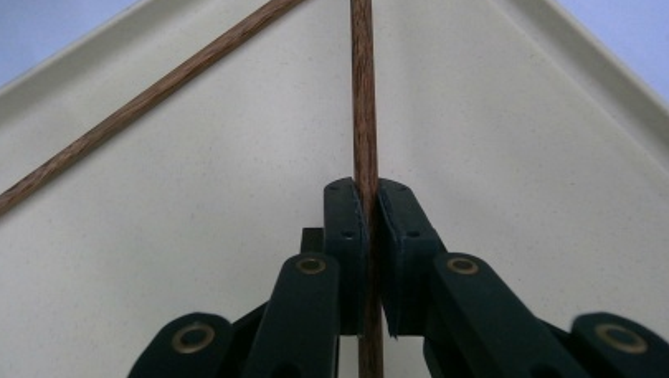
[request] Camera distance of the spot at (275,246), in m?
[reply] about 0.136 m
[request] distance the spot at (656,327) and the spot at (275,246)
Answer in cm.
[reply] about 14.1 cm
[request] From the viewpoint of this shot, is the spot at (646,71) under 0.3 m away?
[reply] yes
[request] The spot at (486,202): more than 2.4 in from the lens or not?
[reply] yes
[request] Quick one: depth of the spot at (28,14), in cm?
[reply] about 15.9 cm
